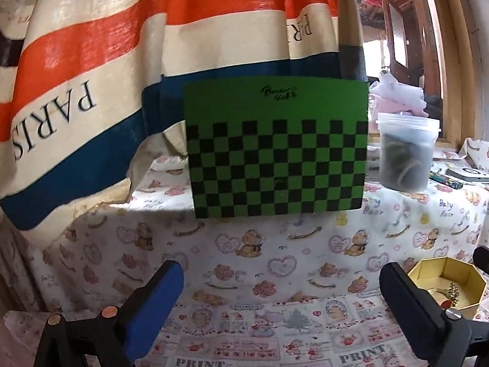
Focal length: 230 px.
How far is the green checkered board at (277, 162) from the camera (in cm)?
21.7
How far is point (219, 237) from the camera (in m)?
0.252
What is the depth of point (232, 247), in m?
0.258
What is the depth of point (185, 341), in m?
0.215
